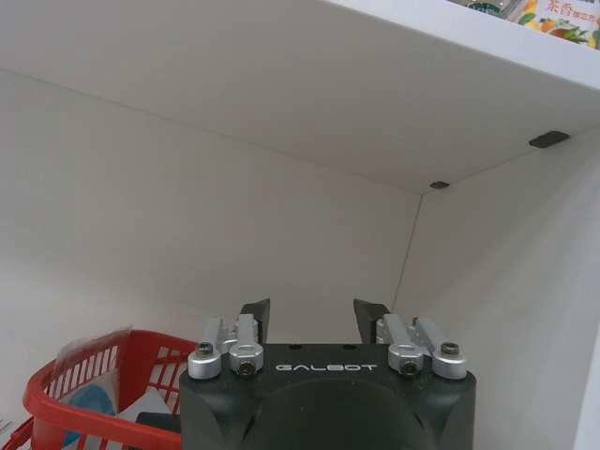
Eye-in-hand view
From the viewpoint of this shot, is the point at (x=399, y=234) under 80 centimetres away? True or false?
True.
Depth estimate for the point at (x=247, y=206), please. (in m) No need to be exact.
About 0.39 metres.
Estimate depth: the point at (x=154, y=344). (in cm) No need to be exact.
It's about 36 centimetres away.
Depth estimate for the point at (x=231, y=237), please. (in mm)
It's roughly 384 millimetres from the lens.
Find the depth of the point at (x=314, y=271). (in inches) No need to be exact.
Estimated at 15 inches.
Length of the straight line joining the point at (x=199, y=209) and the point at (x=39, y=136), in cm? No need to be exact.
Just about 18 centimetres.
